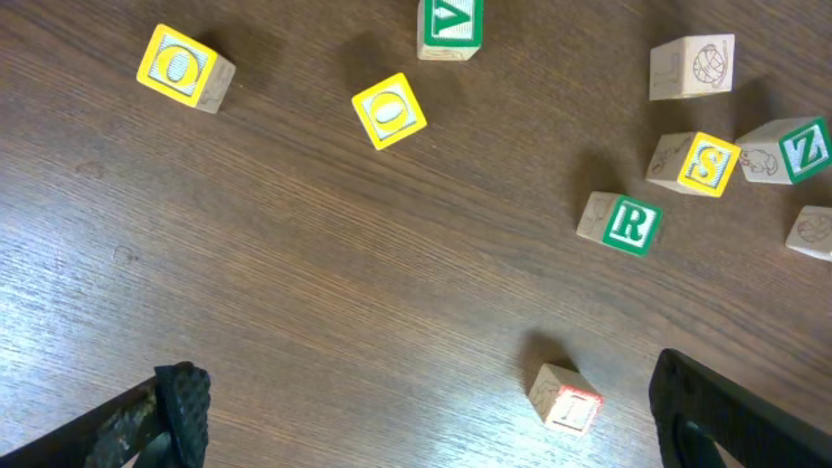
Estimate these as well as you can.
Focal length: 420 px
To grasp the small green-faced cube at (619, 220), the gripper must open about 2.9 centimetres.
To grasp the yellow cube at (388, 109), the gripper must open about 3.0 centimetres.
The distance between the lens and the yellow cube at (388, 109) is 22.1 centimetres.
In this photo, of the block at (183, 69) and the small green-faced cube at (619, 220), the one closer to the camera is the block.
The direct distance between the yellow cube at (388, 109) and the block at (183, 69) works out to 10.2 centimetres.
